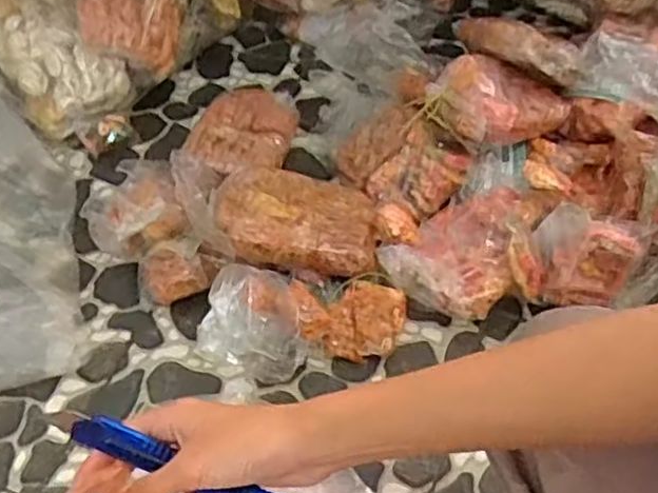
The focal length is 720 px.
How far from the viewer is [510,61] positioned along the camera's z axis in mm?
928

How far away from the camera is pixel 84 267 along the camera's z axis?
956 mm

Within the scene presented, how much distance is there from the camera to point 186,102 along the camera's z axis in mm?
1152

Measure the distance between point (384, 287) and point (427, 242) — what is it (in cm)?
7.4

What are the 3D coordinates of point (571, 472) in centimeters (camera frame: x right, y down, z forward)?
(12.9, 12.0, 36.8)

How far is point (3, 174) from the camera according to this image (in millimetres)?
966

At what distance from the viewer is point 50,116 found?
3.495 ft

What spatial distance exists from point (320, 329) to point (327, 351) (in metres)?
0.035

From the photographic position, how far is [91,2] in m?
1.009

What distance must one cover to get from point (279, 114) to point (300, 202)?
0.191 meters

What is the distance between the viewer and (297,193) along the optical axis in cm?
91.9

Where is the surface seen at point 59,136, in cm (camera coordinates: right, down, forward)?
(-38.5, -15.4, 107.6)

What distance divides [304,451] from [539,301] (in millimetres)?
531

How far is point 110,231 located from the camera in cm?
84.0

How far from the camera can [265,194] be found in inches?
35.52

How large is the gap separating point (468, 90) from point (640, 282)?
0.953ft

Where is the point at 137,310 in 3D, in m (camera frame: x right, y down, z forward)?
(-0.235, 0.081, 0.900)

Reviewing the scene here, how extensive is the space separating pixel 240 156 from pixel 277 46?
9.73 inches
